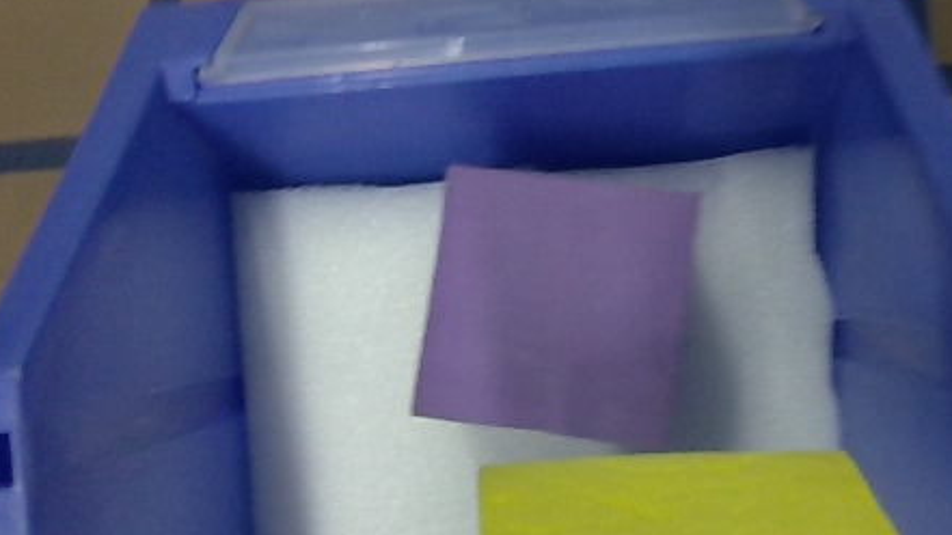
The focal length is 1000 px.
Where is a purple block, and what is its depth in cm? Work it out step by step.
Pixel: (564, 272)
Opposite edges: (435, 287), (683, 324)
Apparent size = √((683 - 435)² + (324 - 287)²) = 251 px
Real size ≈ 5.7 cm
Depth = focal length · real size / apparent size = 1000 · 5.7 / 251 = 22.7 cm
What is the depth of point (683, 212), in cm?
22.8
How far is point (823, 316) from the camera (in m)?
0.289
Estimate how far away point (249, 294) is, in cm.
28.6
